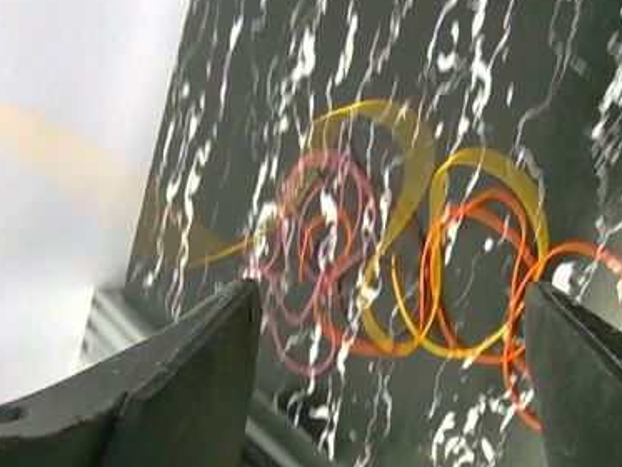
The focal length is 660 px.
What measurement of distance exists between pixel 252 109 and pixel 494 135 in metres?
0.280

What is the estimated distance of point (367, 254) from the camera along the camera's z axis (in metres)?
0.485

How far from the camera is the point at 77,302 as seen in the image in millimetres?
849

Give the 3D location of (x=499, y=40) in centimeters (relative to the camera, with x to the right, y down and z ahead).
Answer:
(12.2, -12.5, 40.7)

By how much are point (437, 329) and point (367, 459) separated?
114 mm

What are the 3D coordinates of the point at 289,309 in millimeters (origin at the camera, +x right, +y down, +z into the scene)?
(-16, 63, 552)

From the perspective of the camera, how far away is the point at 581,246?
1.156 feet

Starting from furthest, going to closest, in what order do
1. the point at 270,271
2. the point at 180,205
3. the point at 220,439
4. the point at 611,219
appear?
the point at 180,205
the point at 270,271
the point at 611,219
the point at 220,439

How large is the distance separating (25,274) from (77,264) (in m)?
0.057

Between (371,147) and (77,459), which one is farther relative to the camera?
(371,147)

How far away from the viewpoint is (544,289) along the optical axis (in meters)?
0.131

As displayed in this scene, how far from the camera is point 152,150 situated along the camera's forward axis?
0.772 m

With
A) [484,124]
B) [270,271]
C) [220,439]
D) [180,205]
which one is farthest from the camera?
[180,205]

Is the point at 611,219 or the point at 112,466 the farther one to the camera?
the point at 611,219

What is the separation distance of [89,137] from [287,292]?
0.367 meters

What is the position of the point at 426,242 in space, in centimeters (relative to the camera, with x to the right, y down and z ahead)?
(7.9, 0.6, 44.2)

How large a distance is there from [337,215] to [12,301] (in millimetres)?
470

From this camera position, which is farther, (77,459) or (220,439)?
(220,439)

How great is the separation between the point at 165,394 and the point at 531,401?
32.3 centimetres

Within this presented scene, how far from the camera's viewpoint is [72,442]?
0.069m

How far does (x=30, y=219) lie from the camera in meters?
0.783

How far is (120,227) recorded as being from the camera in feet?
2.677

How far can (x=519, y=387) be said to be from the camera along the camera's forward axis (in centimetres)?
37.7
